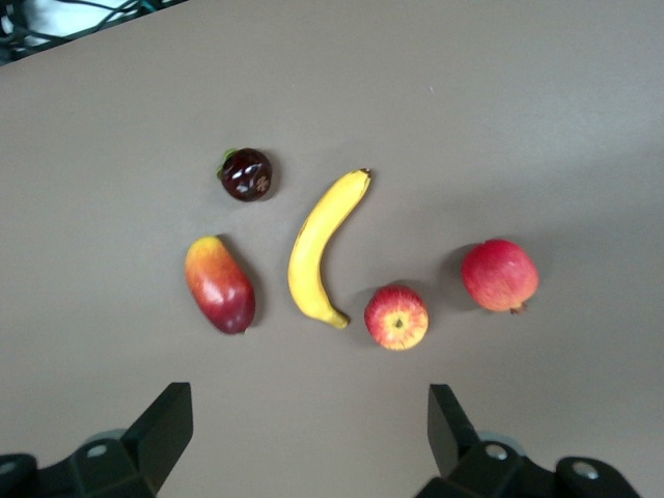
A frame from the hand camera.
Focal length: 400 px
(1) Needed: the hand-frame displacement taking the fingertips to the banana. Use cm. Roughly is fine.
Solution: 2 centimeters right, 10 centimeters up, 30 centimeters forward
(2) Quick check: fingertips to the plain red pomegranate near 499,274, along the approach axis, how far? Use cm. Roughly is fine.
Solution: 25 centimeters
(3) Quick one: lateral offset from the jaws to the plain red pomegranate near 499,274? Use cm. Roughly is fine.
Solution: 18 centimeters right
